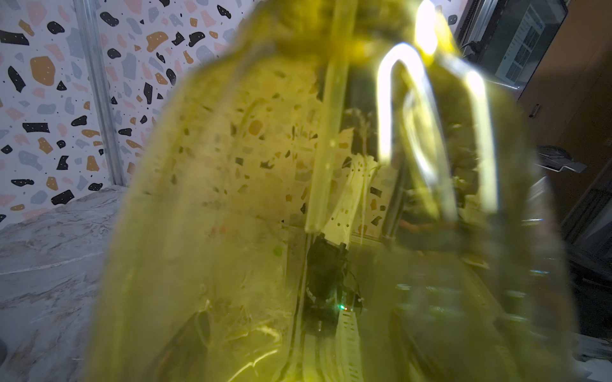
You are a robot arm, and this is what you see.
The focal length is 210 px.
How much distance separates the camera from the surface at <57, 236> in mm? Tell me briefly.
Roughly 515 mm from the viewpoint.
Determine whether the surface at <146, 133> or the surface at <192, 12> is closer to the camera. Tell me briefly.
Looks like the surface at <192, 12>.
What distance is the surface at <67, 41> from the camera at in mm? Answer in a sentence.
I'd estimate 574 mm.
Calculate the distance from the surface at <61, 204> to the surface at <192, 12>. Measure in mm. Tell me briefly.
Straight line: 650 mm.
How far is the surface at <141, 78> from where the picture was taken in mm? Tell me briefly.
Looks like 662 mm.
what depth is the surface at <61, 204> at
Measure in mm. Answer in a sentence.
Its depth is about 636 mm.
